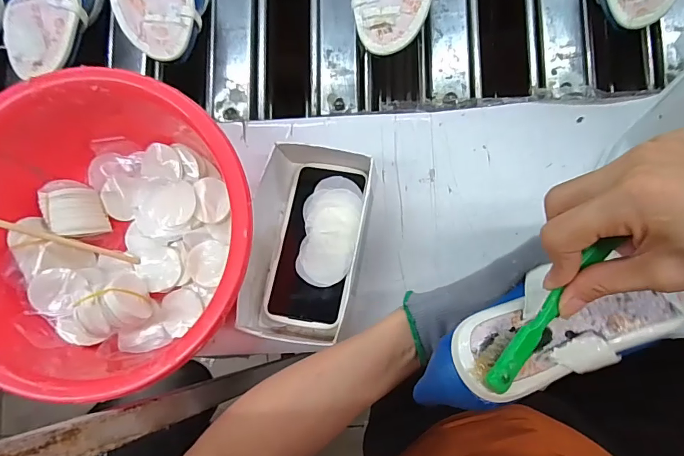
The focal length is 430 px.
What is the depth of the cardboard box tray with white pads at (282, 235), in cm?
43.7
